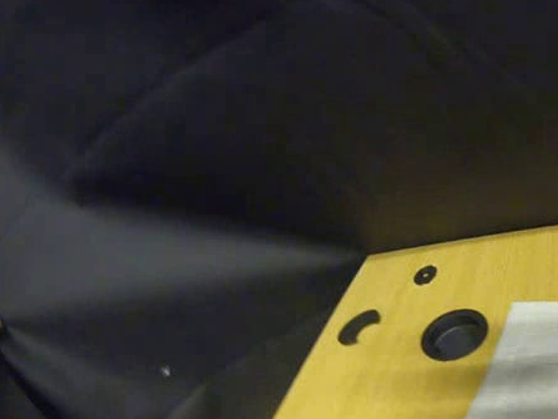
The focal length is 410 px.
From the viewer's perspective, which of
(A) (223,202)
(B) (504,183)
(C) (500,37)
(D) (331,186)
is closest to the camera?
(C) (500,37)

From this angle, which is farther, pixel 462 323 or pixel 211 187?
pixel 211 187

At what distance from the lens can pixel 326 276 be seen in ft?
1.534

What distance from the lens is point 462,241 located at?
0.370 meters

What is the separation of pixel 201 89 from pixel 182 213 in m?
0.176

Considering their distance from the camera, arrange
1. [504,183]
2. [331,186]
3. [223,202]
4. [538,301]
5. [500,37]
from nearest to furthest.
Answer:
[500,37] → [538,301] → [504,183] → [331,186] → [223,202]

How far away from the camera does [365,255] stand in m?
0.444

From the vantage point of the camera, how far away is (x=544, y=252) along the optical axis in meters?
0.280

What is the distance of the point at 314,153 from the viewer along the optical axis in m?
0.330

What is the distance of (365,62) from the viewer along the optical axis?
0.247m

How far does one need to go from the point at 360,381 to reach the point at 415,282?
0.127 meters

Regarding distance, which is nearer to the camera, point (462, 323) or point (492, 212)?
point (462, 323)

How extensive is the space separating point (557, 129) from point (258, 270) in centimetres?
35.1

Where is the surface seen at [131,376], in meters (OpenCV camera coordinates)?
(-0.231, 0.232, 0.498)

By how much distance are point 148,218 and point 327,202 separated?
214 millimetres

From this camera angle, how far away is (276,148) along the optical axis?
0.338 metres

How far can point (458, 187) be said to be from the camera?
12.07 inches

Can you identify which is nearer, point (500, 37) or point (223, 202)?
point (500, 37)

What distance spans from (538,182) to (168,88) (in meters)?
0.314

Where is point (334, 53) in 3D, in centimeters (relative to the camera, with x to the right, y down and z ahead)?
(2.5, -11.7, 25.0)

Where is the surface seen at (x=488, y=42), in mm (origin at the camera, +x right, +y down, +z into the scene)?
(107, -120, 200)

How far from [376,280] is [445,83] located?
0.786 ft

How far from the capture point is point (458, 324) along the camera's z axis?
0.265m
